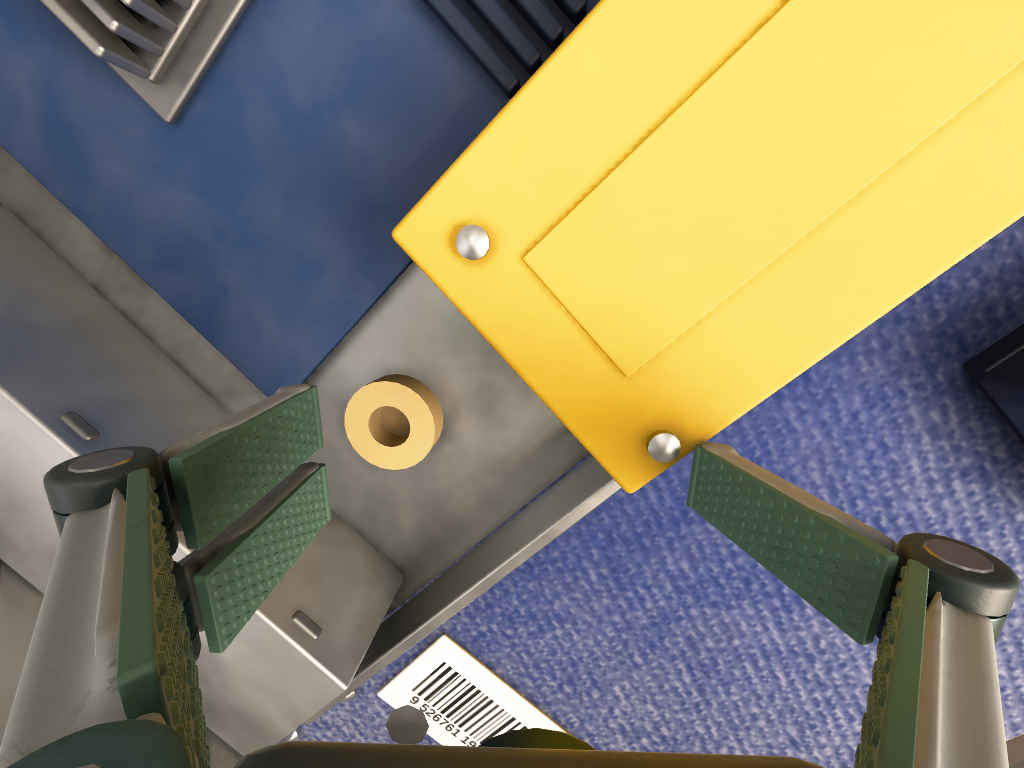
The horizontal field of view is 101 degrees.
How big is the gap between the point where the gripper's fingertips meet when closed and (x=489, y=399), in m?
0.089

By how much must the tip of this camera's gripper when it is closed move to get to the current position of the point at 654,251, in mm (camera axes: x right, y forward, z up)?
(46, -29, 77)

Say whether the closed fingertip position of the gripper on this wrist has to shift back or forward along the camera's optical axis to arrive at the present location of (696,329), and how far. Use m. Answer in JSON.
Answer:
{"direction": "back", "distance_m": 0.022}

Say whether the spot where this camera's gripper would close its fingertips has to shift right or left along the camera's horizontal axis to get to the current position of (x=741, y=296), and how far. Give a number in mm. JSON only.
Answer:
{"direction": "right", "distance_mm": 77}

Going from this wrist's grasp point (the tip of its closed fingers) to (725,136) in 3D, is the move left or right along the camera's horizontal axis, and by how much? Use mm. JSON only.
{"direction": "right", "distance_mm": 65}

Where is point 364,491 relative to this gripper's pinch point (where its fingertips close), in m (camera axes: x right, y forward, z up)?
(-0.103, 0.111, -0.041)

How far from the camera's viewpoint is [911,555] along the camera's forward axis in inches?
3.88

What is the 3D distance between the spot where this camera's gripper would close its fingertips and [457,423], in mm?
98

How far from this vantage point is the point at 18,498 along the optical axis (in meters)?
0.208

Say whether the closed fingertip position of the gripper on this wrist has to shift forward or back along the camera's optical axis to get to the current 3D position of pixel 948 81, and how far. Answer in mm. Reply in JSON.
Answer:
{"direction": "back", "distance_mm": 49}

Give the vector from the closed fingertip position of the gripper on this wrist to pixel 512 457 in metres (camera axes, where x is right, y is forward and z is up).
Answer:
(-0.002, 0.092, -0.015)

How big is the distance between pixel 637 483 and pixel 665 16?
0.158m

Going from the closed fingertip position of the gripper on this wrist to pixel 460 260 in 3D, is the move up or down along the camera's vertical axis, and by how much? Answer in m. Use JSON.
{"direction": "up", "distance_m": 0.077}

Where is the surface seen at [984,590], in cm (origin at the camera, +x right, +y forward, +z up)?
(10.0, 8.9, -4.4)

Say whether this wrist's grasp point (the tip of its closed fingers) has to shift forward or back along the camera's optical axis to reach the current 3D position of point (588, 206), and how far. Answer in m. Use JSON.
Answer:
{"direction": "back", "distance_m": 0.030}

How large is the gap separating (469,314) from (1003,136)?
6.89 inches

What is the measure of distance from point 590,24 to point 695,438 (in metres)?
0.144

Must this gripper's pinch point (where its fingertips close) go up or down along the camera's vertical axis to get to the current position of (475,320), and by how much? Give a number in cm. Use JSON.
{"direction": "up", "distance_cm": 5.6}

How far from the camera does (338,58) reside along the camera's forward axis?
0.692 feet

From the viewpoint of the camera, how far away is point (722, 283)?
0.144m
